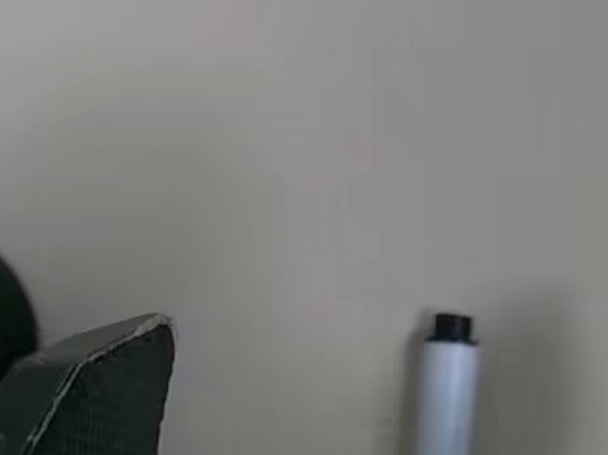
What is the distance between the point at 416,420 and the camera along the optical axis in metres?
0.137

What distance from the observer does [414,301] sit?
0.142m

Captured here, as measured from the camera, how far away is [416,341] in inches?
5.53

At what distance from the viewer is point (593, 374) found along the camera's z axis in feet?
0.424

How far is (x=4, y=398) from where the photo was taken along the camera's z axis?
2.83 inches

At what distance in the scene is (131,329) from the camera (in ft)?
0.303

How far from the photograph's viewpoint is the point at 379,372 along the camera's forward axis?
5.55 inches

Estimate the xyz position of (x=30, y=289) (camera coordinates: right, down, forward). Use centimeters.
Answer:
(-5.7, 1.3, 16.9)

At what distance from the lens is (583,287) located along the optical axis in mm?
133

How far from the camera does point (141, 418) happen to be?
0.089 m
